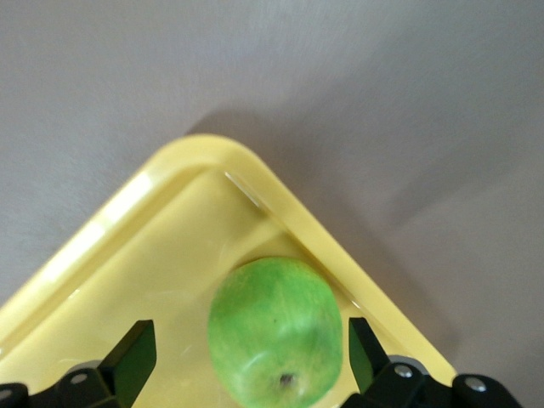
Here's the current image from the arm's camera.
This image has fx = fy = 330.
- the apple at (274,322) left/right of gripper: right
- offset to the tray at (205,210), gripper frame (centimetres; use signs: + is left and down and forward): 3.0, -5.2, 4.2
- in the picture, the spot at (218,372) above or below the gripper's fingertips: below
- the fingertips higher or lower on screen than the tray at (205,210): lower
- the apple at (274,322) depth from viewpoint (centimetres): 15.9
